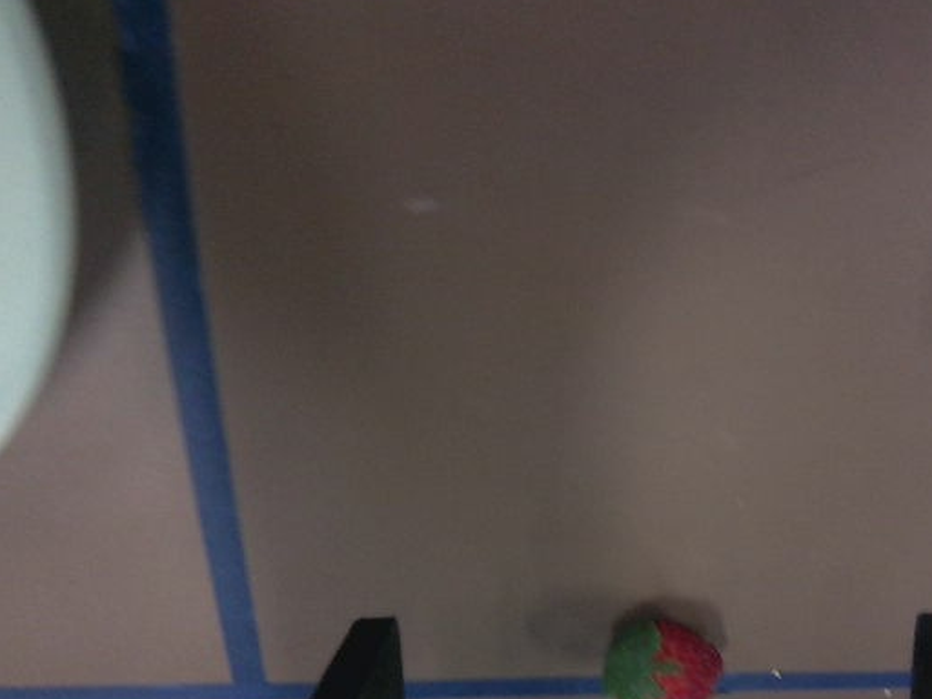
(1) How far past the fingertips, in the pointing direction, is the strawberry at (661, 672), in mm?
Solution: The forward offset of the strawberry at (661, 672) from the gripper's fingertips along the approach axis is 72 mm.
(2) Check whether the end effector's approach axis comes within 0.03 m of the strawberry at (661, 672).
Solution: no
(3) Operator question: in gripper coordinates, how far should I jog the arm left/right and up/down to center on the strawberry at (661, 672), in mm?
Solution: To line the gripper up with the strawberry at (661, 672) in its own frame, it should move 6 mm to the right and 45 mm down.
